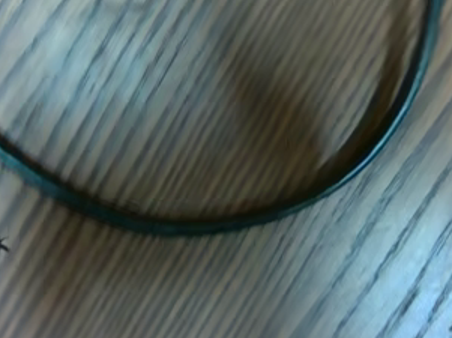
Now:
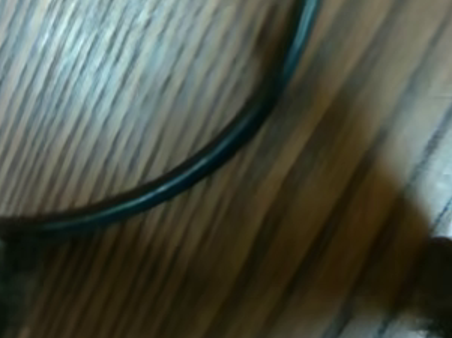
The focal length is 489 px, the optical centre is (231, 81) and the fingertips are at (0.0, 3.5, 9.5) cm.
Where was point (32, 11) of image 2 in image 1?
[215, 69]
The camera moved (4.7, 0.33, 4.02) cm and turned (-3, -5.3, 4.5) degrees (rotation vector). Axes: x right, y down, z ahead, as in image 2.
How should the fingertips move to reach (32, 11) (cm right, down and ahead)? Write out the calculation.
Match in image 1: (215, 69)
Lens distortion: small
Without the rotation = (215, 69) rotated by (3, 5.3, -4.5) degrees = (258, 43)
Shift in x = 258 - 32 = 226 px
Pixels from centre = 258 - 231 = 27 px
Depth = (focal length * move right - pixels from centre * move ahead) / shift = (489 * 4.7 - 27 * 4.02) / 226 = (2298.3 - 108.54) / 226 = 2189.76 / 226 = 9.7 cm
Right of the camera = (x - centre x) * depth / focal length = (32 - 231) * 9.7 / 489 = -3.9 cm
Down from the camera = (y - centre y) * depth / focal length = (11 - 81) * 9.7 / 489 = -1.4 cm
From the fingertips = (right, down, depth) - fingertips = (-3.9, -1.4, 9.7) - (0.0, 3.5, 9.5) = (-3.9, -4.9, 0.2) cm
If I closed now, would that point be between the fingertips? no
